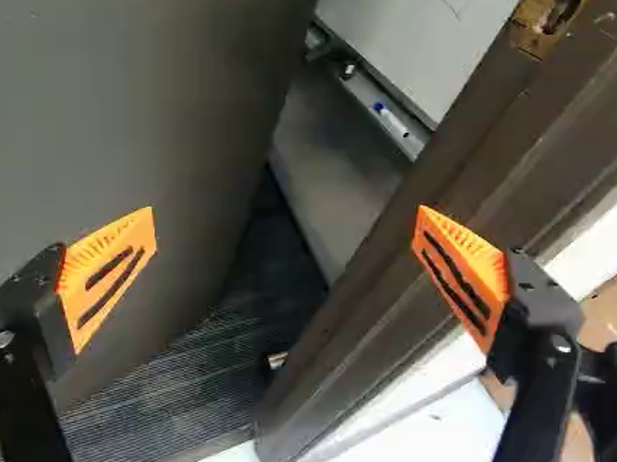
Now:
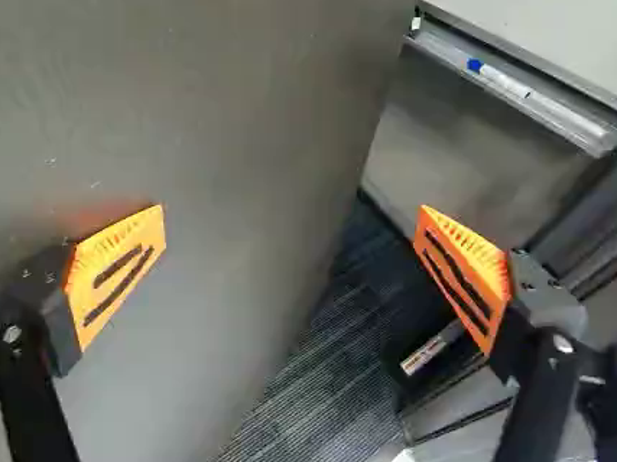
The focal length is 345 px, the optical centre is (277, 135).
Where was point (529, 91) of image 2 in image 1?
[406, 132]
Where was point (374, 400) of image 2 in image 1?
[238, 390]
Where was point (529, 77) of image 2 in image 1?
[409, 120]
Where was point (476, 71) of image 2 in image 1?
[377, 112]
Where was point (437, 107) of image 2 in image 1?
[364, 149]
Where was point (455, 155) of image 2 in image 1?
[370, 193]
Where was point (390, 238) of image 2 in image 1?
[304, 262]
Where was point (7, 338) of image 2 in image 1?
on the gripper
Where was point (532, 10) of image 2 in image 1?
[420, 72]
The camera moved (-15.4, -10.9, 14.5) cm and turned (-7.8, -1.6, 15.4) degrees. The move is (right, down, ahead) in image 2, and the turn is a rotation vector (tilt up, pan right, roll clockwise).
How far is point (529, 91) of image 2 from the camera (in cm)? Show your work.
In image 1: (406, 132)
Lens distortion: small
With the camera's turn undone = (406, 132) rotated by (7.8, 1.6, -15.4) degrees = (407, 48)
Disparity in x = 407 − 529 = -122 px
Pixels from centre = 407 − 277 = 130 px
Depth = (focal length × move right − pixels from centre × move ahead) / disparity = (345 × (-15.4) − 130 × 14.5) / (-122) = (-5313 − 1885) / (-122) = -7198 / (-122) = 59.0 cm
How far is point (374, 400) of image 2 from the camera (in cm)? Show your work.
In image 1: (238, 390)
Lens distortion: small
With the camera's turn undone = (238, 390) rotated by (7.8, 1.6, -15.4) degrees = (308, 324)
Disparity in y = 324 − 400 = -76 px
Pixels from centre = 324 − 135 = 189 px
Depth = (focal length × move down − pixels from centre × move ahead) / disparity = (345 × (-10.9) − 189 × 14.5) / (-76) = (-3760.5 − 2740.5) / (-76) = -6501 / (-76) = 85.5 cm
